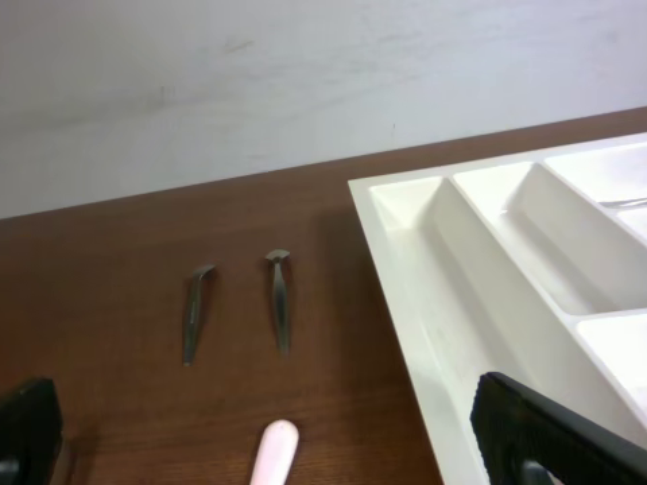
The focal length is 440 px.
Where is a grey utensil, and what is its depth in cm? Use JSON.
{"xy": [194, 298], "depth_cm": 39.9}
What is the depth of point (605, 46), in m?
0.537
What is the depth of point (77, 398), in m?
0.325
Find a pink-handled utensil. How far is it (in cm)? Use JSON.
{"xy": [278, 443], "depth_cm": 25.7}
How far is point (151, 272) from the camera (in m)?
0.452
